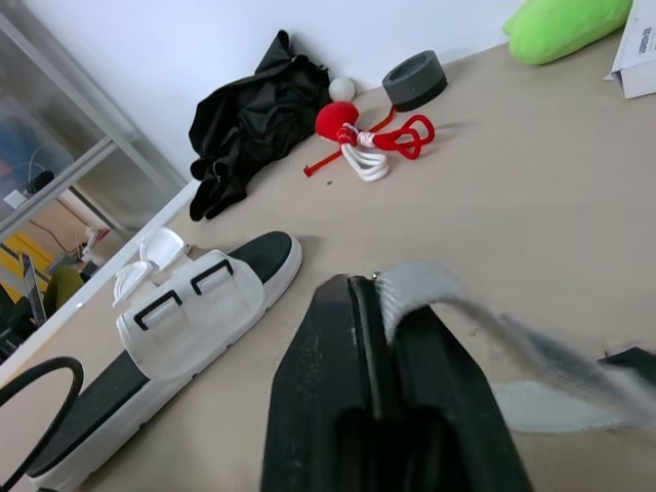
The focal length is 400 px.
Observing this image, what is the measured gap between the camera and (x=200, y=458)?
0.24 m

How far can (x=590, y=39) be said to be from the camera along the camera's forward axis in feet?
1.10

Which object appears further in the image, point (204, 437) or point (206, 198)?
point (206, 198)

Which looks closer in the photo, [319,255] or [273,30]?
[319,255]

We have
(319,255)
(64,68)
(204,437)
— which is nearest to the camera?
(204,437)

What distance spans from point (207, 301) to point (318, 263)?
92 millimetres

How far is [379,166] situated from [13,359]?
0.72m

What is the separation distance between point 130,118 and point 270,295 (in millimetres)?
1057

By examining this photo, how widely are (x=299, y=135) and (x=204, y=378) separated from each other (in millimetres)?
412

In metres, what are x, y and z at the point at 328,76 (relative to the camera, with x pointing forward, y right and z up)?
(0.643, -0.004, 0.276)

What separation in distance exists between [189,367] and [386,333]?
28.2cm

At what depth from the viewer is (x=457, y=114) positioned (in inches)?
15.33

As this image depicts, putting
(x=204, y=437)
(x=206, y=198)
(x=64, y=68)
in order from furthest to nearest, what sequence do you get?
(x=64, y=68) > (x=206, y=198) > (x=204, y=437)

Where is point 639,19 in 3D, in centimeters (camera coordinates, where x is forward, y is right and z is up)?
(28.6, 22.3, 16.4)

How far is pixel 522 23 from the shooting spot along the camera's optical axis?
36.9 centimetres

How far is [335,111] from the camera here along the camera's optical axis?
1.629 feet

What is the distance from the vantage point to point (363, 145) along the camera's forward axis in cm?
44.5

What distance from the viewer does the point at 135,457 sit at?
0.28 m

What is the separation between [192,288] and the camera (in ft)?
0.98

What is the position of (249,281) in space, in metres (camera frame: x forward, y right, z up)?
(0.316, -0.064, -0.027)

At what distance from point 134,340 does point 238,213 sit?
0.30 m

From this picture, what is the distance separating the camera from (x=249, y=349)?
0.30 m

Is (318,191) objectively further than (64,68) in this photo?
No
